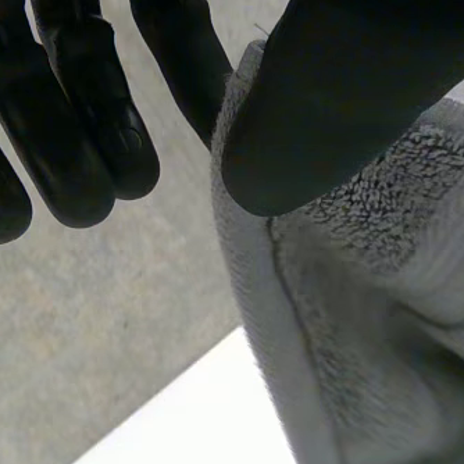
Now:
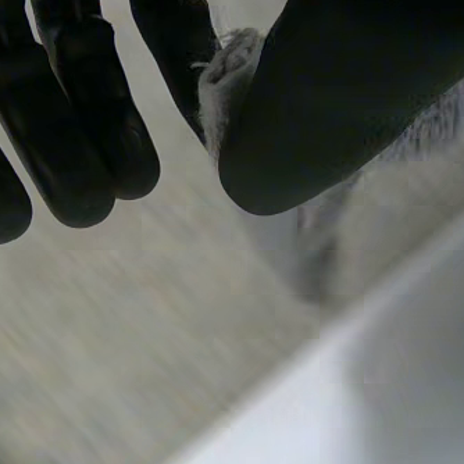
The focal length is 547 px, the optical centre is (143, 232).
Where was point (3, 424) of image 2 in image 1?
out of view
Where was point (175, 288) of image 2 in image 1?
[51, 335]
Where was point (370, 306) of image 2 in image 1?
[207, 354]
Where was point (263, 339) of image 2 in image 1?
[122, 380]
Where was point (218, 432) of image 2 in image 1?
[81, 458]
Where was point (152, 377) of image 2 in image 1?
[27, 411]
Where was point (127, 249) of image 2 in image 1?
[11, 300]
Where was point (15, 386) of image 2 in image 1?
out of view
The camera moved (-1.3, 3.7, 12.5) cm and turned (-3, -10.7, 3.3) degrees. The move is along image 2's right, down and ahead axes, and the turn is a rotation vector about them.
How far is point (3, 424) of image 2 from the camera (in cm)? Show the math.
Same point in image 1: out of view, so can't triangulate
Estimated depth ≈ 59.8 cm
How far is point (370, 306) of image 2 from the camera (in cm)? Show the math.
Same point in image 1: (207, 354)
Lens distortion: small
Without the rotation = (207, 354) rotated by (3, 10.7, -3.3) degrees = (319, 322)
Parallax in x = 319 - 370 = -51 px
Pixels from centre = 319 - 143 = 176 px
Depth = (focal length * move right - pixels from centre * move ahead) / parallax = (547 * (-1.3) - 176 * 12.5) / (-51) = (-711.1 - 2200) / (-51) = -2911.1 / (-51) = 57.1 cm
